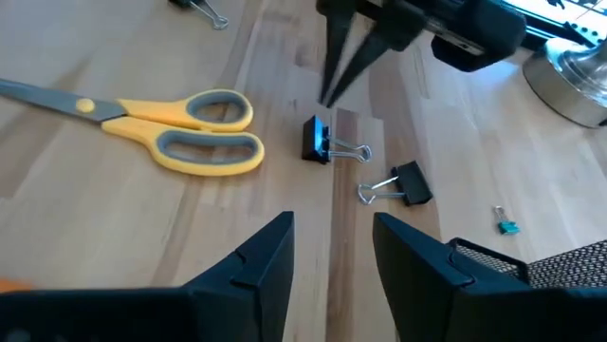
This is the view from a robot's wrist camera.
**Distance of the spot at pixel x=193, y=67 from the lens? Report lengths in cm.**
Approximately 24.6 cm.

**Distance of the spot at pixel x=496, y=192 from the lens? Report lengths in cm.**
Approximately 27.2 cm.

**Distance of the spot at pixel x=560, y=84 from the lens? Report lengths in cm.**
Approximately 36.1 cm.

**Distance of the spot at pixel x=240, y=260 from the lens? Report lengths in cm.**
Approximately 6.8 cm.

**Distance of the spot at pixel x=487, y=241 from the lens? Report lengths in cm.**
Approximately 24.0 cm.

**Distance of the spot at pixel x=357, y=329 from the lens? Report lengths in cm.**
Approximately 17.9 cm.

